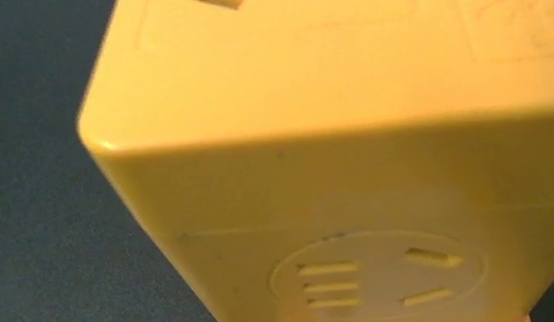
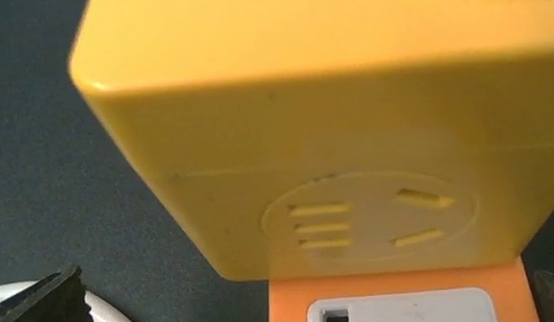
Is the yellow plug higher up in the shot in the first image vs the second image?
No
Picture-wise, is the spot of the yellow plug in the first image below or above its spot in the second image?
Below
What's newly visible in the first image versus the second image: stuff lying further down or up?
Up
